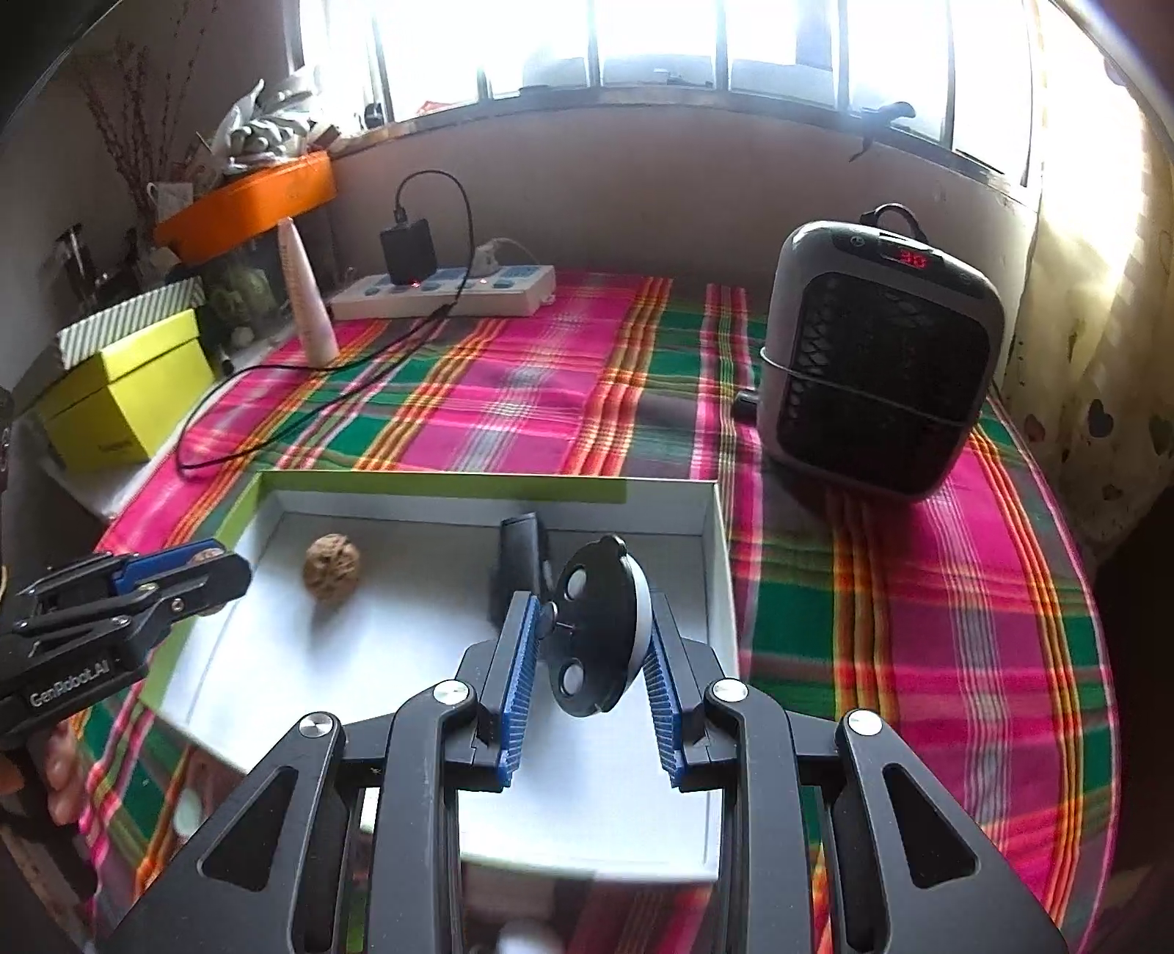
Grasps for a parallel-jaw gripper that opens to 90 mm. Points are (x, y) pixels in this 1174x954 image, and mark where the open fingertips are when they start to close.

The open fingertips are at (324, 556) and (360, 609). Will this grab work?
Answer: Yes

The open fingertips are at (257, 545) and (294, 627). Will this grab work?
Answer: No

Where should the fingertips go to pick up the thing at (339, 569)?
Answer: [[307, 617], [374, 547]]

